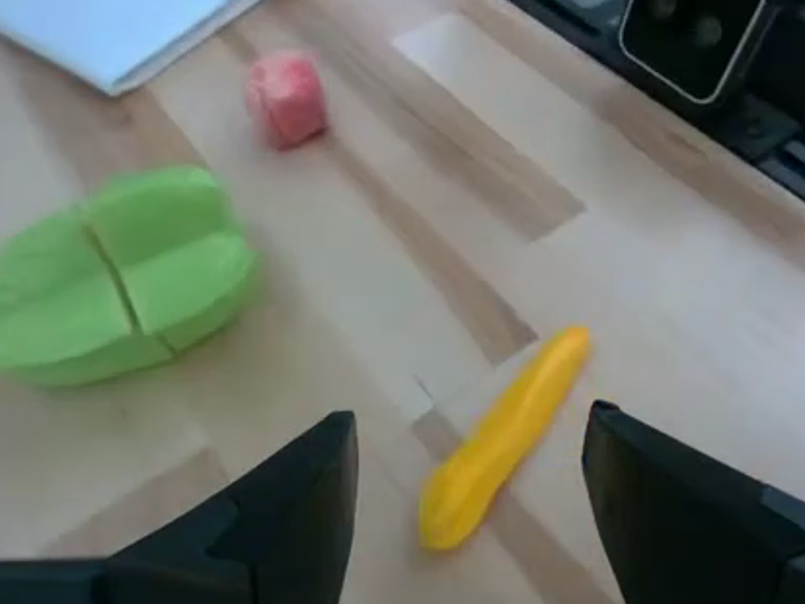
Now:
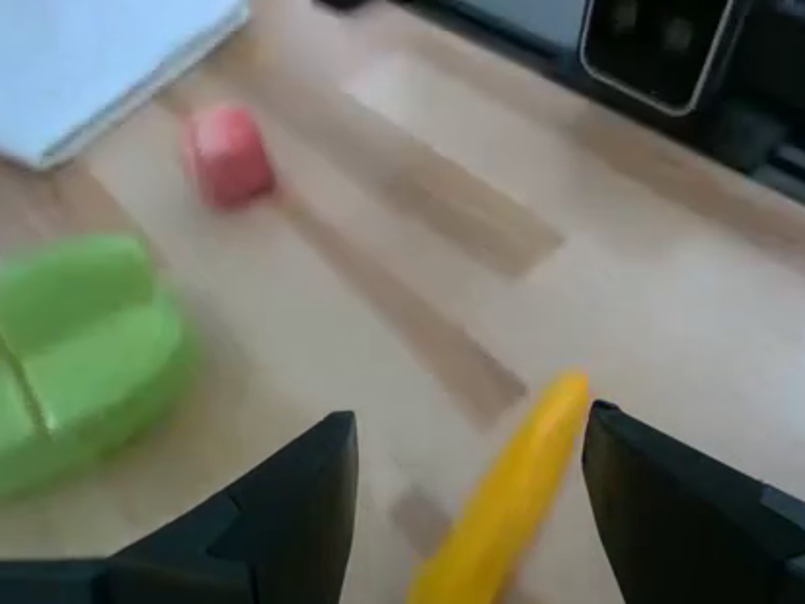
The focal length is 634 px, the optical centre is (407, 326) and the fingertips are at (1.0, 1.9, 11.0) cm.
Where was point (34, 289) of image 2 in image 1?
[132, 213]
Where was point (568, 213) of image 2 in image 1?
[589, 184]
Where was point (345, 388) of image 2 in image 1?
[379, 321]
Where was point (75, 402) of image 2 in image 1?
[161, 309]
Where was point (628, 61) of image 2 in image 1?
[662, 49]
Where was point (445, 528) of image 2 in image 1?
[458, 443]
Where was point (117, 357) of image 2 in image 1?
[197, 275]
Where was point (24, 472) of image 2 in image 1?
[113, 362]
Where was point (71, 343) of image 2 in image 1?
[161, 261]
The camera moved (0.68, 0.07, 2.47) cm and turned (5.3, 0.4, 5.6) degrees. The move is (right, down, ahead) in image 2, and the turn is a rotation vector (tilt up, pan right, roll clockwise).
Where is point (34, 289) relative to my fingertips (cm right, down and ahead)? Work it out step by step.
In image 1: (132, 213)
Lens distortion: small
Corrected for the turn = (132, 213) rotated by (-5.3, -0.4, -5.6) degrees = (123, 300)
Shift in x = 123 − 34 = 89 px
Pixels from centre = 123 − 407 = -284 px
Depth = (focal length × move right − pixels from centre × move ahead) / shift = (634 × 0.68 − (-284) × 2.47) / 89 = (431.12 − (-701.48)) / 89 = 1132.6 / 89 = 12.7 cm
Right of the camera = (x − centre x) × depth / focal length = (34 − 407) × 12.7 / 634 = -7.5 cm
Down from the camera = (y − centre y) × depth / focal length = (289 − 326) × 12.7 / 634 = -0.7 cm
Offset = (right, down, depth) − fingertips = (-7.5, -0.7, 12.7) − (1.0, 1.9, 11.0) = (-8.5, -2.6, 1.7) cm
Is that point where the fingertips would close? no
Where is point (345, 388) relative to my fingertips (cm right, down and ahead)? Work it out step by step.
In image 1: (379, 321)
Lens distortion: small
Corrected for the turn = (379, 321) rotated by (-5.3, -0.4, -5.6) degrees = (377, 383)
Shift in x = 377 − 345 = 32 px
Pixels from centre = 377 − 407 = -30 px
Depth = (focal length × move right − pixels from centre × move ahead) / shift = (634 × 0.68 − (-30) × 2.47) / 32 = (431.12 − (-74.1)) / 32 = 505.22 / 32 = 15.8 cm
Right of the camera = (x − centre x) × depth / focal length = (345 − 407) × 15.8 / 634 = -1.5 cm
Down from the camera = (y − centre y) × depth / focal length = (388 − 326) × 15.8 / 634 = 1.5 cm
Offset = (right, down, depth) − fingertips = (-1.5, 1.5, 15.8) − (1.0, 1.9, 11.0) = (-2.5, -0.4, 4.8) cm
Is that point where the fingertips would close? no
